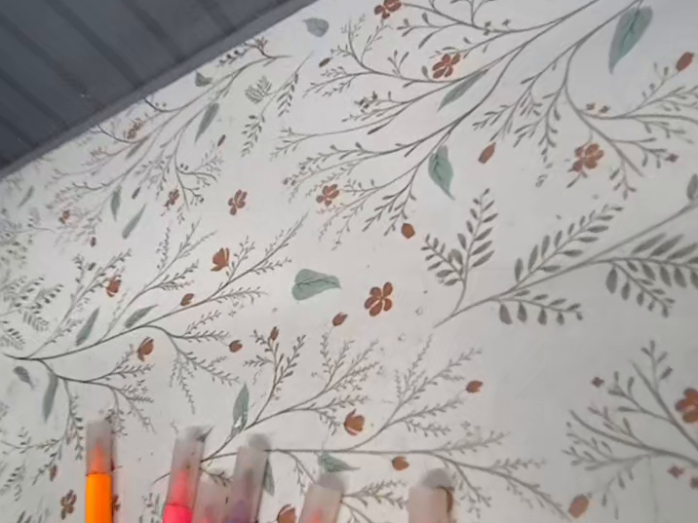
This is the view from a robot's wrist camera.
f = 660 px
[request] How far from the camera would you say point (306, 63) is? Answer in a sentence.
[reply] Point (306, 63) has a depth from the camera of 45.6 centimetres.
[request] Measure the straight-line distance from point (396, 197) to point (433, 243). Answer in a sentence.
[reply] A straight line from point (396, 197) to point (433, 243) would be 4.0 centimetres long.
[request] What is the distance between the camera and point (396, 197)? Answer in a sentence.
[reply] Point (396, 197) sits 35.8 centimetres from the camera.
